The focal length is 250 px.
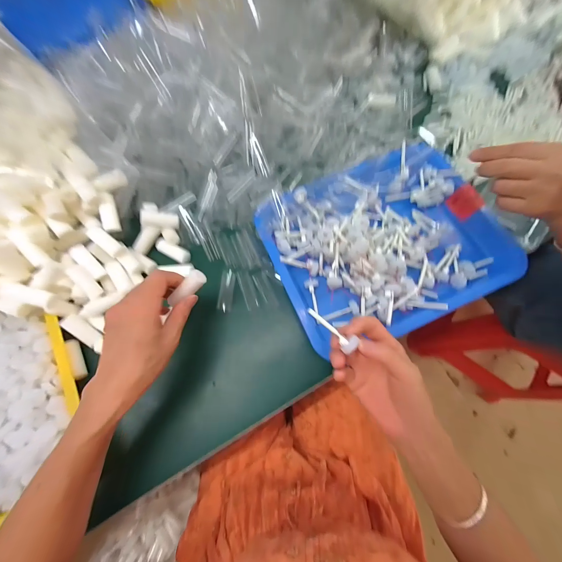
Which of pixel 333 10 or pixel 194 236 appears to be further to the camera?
pixel 333 10

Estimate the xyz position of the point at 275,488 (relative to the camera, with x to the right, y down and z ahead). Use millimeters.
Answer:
(-9, 322, 388)

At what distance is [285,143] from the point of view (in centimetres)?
41.6

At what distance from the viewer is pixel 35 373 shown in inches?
12.41

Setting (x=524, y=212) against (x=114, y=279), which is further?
(x=114, y=279)

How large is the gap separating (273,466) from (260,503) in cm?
7.0

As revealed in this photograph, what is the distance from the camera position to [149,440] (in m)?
0.34

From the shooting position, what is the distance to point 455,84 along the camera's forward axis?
0.48 metres

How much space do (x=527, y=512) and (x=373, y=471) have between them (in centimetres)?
95.2

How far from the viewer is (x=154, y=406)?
34.7 cm

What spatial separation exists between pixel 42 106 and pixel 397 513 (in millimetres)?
770

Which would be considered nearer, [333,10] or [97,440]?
[97,440]

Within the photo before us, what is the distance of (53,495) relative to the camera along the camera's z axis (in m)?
0.21

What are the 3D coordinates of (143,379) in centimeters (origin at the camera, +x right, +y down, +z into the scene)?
(-13.1, 9.3, 23.8)

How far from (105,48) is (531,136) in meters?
0.70

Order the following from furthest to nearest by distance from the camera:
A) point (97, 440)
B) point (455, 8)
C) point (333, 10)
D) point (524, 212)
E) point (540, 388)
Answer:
1. point (540, 388)
2. point (455, 8)
3. point (333, 10)
4. point (524, 212)
5. point (97, 440)

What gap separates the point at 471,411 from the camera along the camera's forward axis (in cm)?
98.5

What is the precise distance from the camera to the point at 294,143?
41.8 centimetres

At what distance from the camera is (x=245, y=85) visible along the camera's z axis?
1.277 ft

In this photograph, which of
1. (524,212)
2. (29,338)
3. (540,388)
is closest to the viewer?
(524,212)

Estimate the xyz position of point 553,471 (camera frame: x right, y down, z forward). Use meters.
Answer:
(0.970, 0.680, 0.891)

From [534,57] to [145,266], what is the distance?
2.719 ft

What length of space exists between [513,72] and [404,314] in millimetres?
563
